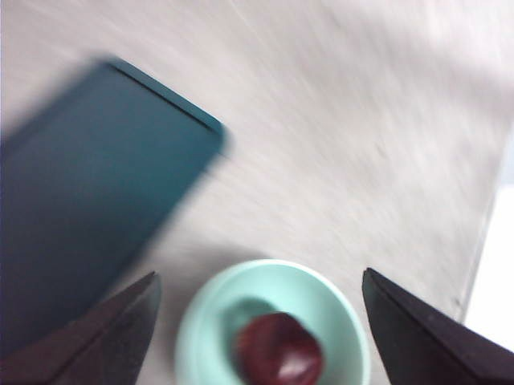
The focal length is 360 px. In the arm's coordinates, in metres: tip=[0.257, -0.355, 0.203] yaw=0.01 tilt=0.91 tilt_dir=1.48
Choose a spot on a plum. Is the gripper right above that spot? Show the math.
Plum: pixel (280, 350)
Where the gripper would land: (238, 348)
Error right in the picture ~ 0.026 m
Error up in the picture ~ -0.003 m
Picture right, in the arm's axes = (cos(yaw), sin(yaw)) = (cos(0.01), sin(0.01)) = (1.000, 0.010)
Picture up, in the arm's axes = (-sin(yaw), cos(yaw)) = (-0.010, 1.000)
Move = error right * picture right + error up * picture up = 0.026 * (1.000, 0.010) + (-0.003) * (-0.010, 1.000) = (0.026, -0.003) m
Goal = tip + move = (0.257, -0.355) + (0.026, -0.003) = (0.283, -0.358) m
Length of the move = sqrt(0.026**2 + (-0.003)**2) = 0.026 m
Lined up (within 0.02 m)? 0.026 >= 0.02, so no
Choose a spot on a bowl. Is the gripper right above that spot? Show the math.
Bowl: pixel (210, 322)
Where the gripper would land: (238, 348)
Error right in the picture ~ -0.022 m
Error up in the picture ~ 0.022 m
Picture right, in the arm's axes = (cos(yaw), sin(yaw)) = (cos(0.01), sin(0.01)) = (1.000, 0.010)
Picture up, in the arm's axes = (-sin(yaw), cos(yaw)) = (-0.010, 1.000)
Move = error right * picture right + error up * picture up = -0.022 * (1.000, 0.010) + 0.022 * (-0.010, 1.000) = (-0.022, 0.022) m
Goal = tip + move = (0.257, -0.355) + (-0.022, 0.022) = (0.235, -0.333) m
Length of the move = sqrt((-0.022)**2 + 0.022**2) = 0.031 m
Lined up (within 0.02 m)? 0.031 >= 0.02, so no
